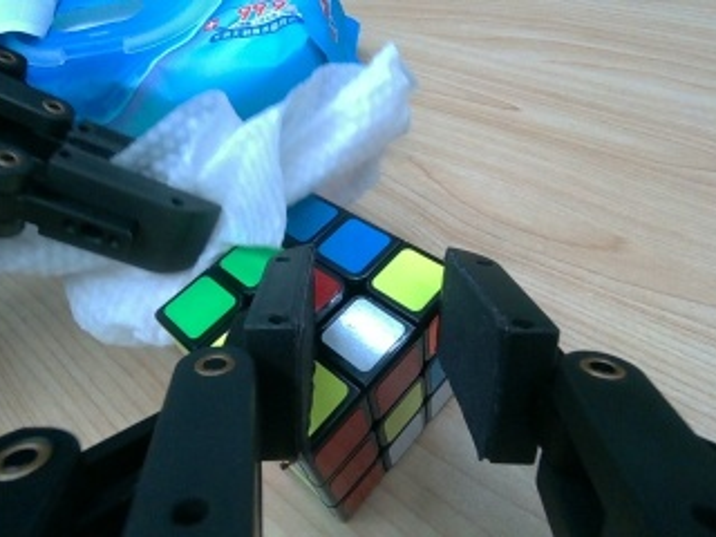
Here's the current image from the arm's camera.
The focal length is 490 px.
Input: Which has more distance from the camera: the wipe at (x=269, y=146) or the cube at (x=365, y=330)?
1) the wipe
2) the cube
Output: 1)
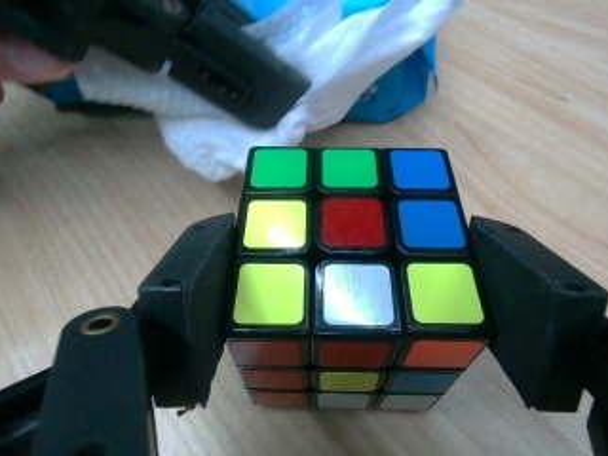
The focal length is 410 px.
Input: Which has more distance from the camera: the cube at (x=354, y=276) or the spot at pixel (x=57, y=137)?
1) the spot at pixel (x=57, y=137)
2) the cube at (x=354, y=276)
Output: 1)
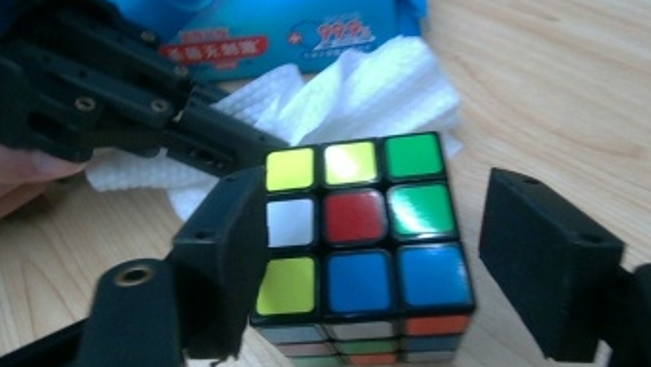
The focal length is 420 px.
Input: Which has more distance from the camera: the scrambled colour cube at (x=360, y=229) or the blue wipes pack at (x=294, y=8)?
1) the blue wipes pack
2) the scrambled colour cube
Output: 1)
